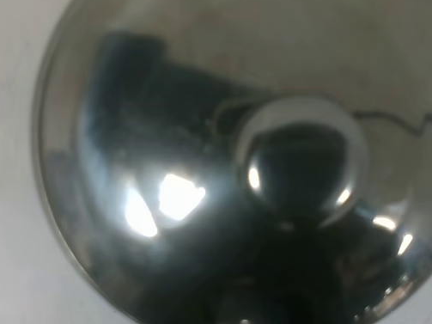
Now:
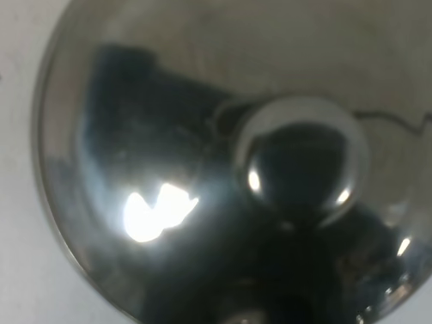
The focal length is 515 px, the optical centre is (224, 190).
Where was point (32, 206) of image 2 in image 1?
[20, 226]
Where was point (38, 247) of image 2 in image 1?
[24, 264]
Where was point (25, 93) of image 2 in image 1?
[18, 120]
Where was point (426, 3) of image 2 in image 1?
[383, 48]
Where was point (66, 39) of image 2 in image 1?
[58, 72]
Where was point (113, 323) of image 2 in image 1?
out of view
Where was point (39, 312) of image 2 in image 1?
out of view
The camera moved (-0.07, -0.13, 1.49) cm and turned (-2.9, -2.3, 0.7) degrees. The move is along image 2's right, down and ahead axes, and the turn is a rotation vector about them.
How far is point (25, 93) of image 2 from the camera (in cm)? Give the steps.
Same point in image 1: (18, 120)
Lens distortion: small
With the camera's turn undone = (18, 120) rotated by (2.9, 2.3, -0.7) degrees = (39, 97)
Parallax in x = 39 - 25 = 14 px
Pixels from centre = 39 - 224 = -185 px
Depth = (focal length * move right - pixels from centre * move ahead) / parallax = (515 * (-0.07) - (-185) * 1.49) / 14 = (-36.05 - (-275.65)) / 14 = 239.6 / 14 = 17.1 cm
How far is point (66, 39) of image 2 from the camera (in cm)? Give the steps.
Same point in image 1: (58, 72)
Lens distortion: small
With the camera's turn undone = (58, 72) rotated by (2.9, 2.3, -0.7) degrees = (77, 48)
Parallax in x = 77 - 66 = 11 px
Pixels from centre = 77 - 224 = -147 px
Depth = (focal length * move right - pixels from centre * move ahead) / parallax = (515 * (-0.07) - (-147) * 1.49) / 11 = (-36.05 - (-219.03)) / 11 = 182.98 / 11 = 16.6 cm
